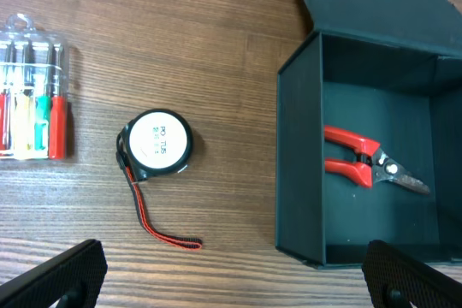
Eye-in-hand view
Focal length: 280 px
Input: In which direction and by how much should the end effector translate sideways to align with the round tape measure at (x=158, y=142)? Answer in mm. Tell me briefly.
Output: 60 millimetres to the left, roughly.
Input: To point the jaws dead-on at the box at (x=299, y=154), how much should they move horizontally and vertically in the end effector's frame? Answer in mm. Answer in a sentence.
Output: The gripper should go 54 millimetres to the right and 30 millimetres down.
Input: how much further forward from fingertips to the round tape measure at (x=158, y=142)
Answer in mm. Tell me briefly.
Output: 129 millimetres more.
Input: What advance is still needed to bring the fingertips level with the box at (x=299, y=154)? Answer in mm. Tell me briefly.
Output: Around 140 millimetres forward.
